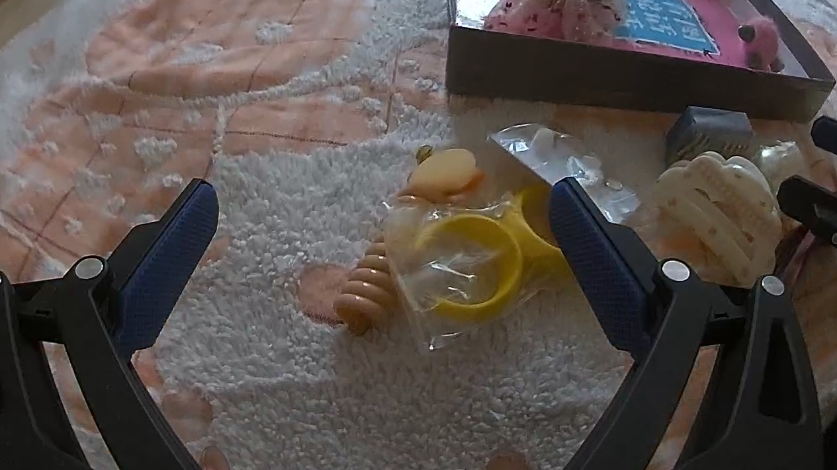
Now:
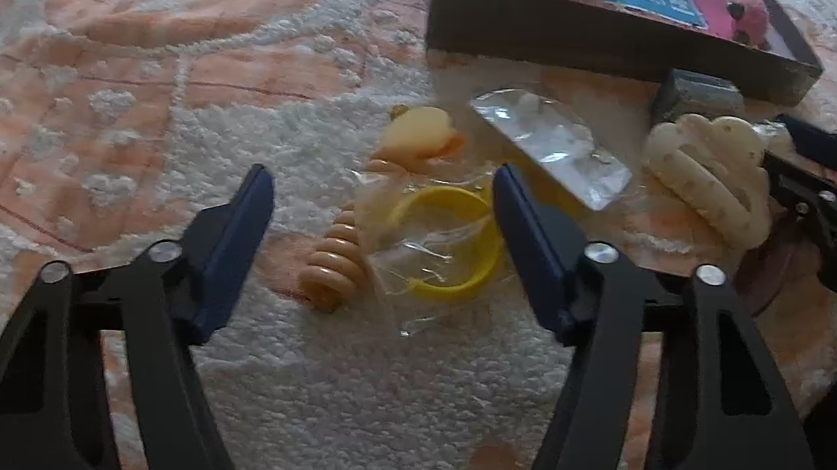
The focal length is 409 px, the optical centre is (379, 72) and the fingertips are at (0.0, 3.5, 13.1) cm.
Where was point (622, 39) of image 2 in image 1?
[634, 77]
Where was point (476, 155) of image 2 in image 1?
[496, 188]
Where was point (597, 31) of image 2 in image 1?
[609, 70]
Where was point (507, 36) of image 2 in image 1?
[522, 79]
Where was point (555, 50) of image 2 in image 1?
[568, 90]
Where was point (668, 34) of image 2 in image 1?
[680, 67]
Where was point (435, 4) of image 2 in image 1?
[454, 54]
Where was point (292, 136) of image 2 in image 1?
[325, 178]
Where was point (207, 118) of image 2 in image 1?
[247, 164]
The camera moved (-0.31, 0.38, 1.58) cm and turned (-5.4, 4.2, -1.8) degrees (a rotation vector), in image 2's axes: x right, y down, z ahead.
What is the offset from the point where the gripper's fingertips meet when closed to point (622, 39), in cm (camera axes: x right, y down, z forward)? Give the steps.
In image 1: (634, 77)
Lens distortion: too large to triangulate
Estimated depth ≈ 17.3 cm
Right of the camera ≈ 11.8 cm
Down from the camera ≈ -1.6 cm
Offset = (right, down, depth) − fingertips = (11.8, -1.6, 17.3) − (0.0, 3.5, 13.1) = (11.8, -5.1, 4.2) cm
Would closing now pinch that exact spot? no
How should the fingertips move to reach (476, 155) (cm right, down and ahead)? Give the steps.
In image 1: (496, 188)
Lens distortion: too large to triangulate
Estimated depth ≈ 14.2 cm
Right of the camera ≈ 3.5 cm
Down from the camera ≈ 3.0 cm
Offset = (right, down, depth) − fingertips = (3.5, 3.0, 14.2) − (0.0, 3.5, 13.1) = (3.5, -0.5, 1.1) cm
Would closing now pinch that exact spot? maybe
